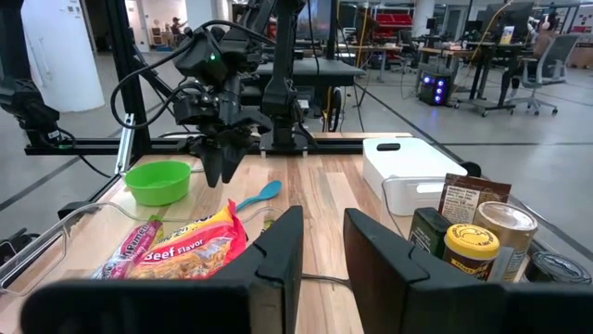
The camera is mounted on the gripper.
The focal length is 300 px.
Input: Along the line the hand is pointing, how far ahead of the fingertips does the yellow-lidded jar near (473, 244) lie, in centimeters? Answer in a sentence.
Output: For the fingertips to be even with the yellow-lidded jar near (473, 244), the arm must advance 15.7 centimeters.
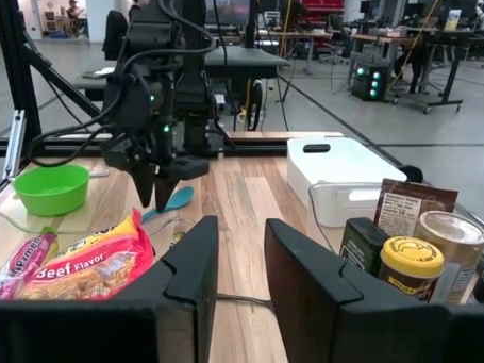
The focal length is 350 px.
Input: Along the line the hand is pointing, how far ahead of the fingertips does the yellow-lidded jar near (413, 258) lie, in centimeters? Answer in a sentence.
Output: For the fingertips to be even with the yellow-lidded jar near (413, 258), the arm must advance 16.0 centimeters.
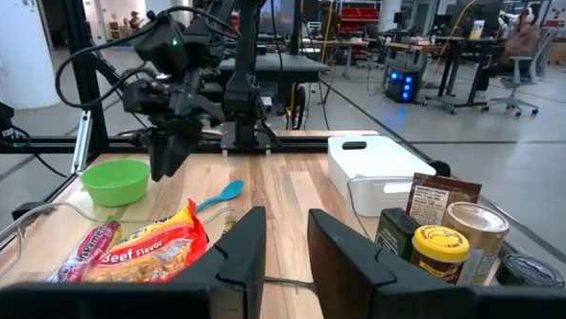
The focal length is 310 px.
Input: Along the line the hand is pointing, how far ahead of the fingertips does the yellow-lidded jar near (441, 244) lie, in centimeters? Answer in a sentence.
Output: For the fingertips to be even with the yellow-lidded jar near (441, 244), the arm must advance 16.0 centimeters.
